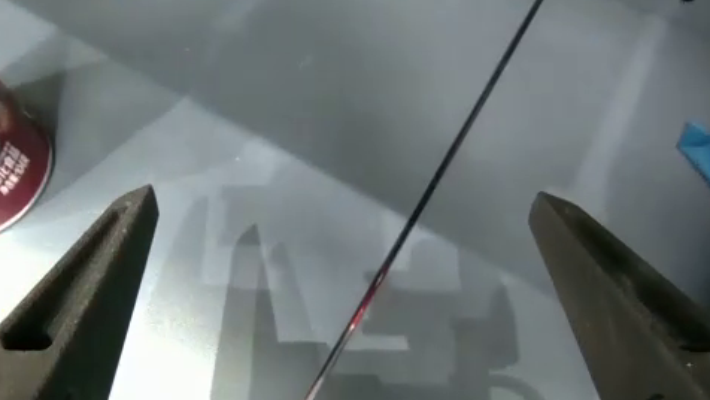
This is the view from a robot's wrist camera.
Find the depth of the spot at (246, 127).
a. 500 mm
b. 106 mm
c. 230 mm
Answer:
c
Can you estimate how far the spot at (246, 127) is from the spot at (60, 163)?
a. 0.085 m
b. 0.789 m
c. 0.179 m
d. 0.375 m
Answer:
a
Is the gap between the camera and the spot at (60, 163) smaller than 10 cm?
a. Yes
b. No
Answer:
b
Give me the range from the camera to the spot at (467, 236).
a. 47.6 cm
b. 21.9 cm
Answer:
b
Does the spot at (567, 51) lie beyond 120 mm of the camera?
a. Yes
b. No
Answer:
a
